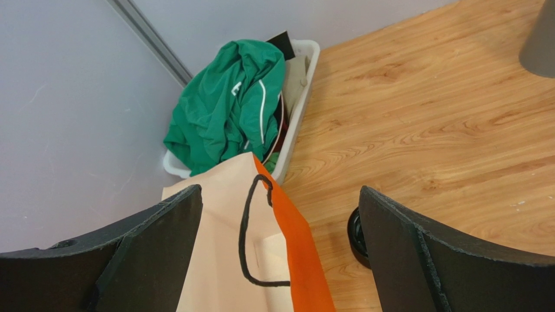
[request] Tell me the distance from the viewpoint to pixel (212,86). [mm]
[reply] 501mm
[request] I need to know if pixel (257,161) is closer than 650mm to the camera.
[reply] yes
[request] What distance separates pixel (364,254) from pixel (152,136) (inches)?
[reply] 17.5in
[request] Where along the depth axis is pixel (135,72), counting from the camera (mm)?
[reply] 565mm
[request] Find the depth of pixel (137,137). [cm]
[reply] 51.7cm
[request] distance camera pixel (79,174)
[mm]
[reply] 385mm
